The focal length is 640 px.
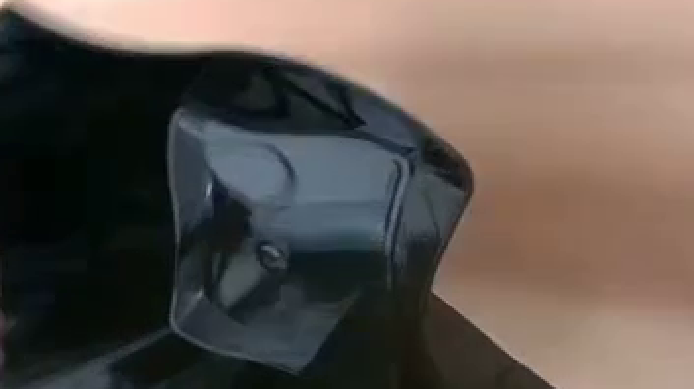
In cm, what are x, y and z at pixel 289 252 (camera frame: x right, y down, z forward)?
(-1.1, 1.1, 12.3)

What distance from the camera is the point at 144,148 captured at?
0.391 ft

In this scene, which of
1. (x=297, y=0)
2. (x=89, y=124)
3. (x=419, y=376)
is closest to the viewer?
(x=419, y=376)

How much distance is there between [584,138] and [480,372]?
0.08 meters

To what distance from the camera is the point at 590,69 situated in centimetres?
13.1

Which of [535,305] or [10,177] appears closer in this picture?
[10,177]

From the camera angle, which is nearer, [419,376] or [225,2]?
[419,376]

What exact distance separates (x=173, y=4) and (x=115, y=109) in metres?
0.09

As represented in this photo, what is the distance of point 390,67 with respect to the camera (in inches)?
6.15

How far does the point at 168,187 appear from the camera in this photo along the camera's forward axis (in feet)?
0.40

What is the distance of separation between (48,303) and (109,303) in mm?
12

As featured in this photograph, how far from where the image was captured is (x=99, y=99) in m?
0.11

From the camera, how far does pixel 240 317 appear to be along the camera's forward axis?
0.13 metres

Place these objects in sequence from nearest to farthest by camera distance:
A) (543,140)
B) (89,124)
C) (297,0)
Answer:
(89,124)
(543,140)
(297,0)

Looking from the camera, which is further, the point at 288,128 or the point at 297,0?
the point at 297,0

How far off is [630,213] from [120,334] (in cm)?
10.6

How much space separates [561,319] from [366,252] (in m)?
0.05

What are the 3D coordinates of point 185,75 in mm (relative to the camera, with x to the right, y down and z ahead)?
(-30, -22, 116)

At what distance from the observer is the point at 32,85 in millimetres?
111

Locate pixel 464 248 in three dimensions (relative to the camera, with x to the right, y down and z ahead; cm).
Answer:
(2.8, 1.3, 15.3)

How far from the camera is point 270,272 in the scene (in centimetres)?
12.4

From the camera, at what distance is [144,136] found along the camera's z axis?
118mm
